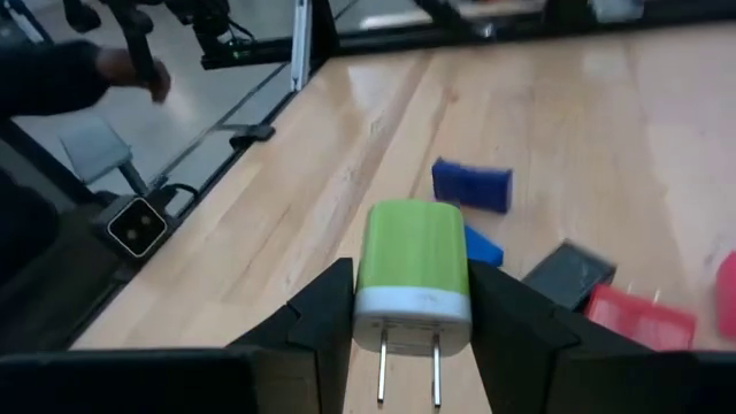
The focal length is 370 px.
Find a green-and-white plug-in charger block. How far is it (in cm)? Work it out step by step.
Pixel: (412, 321)
Edge pixels: (356, 300), (469, 304)
Apparent size = sqrt((469 - 356)^2 + (304 - 300)^2) = 113 px
Real size: about 2.5 cm
Depth = focal length * real size / apparent size = 370 * 2.5 / 113 = 8.2 cm
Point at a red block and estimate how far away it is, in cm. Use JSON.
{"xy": [652, 323], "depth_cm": 18.2}
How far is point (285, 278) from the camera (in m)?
0.296
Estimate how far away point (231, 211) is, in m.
0.378
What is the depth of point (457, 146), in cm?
37.2
